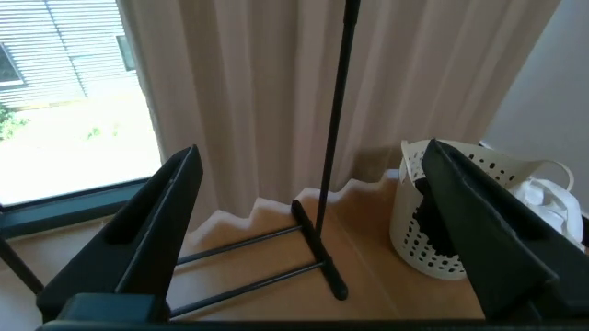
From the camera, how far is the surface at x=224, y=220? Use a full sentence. The surface at x=224, y=220 lies at roughly 117.3cm from the camera.
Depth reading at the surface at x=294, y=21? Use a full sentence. The distance between the camera and the surface at x=294, y=21 comes out to 78.5cm.
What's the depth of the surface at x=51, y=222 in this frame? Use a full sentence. The distance from the camera to the surface at x=51, y=222 is 107.3cm.
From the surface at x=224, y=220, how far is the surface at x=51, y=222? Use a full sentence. The estimated distance from the surface at x=51, y=222 to the surface at x=224, y=220 is 61.3cm.
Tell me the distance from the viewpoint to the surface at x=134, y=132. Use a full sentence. The photo places the surface at x=134, y=132 at a depth of 105.9cm.
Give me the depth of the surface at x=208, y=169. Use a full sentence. From the look of it, the surface at x=208, y=169 is 98.5cm from the camera.
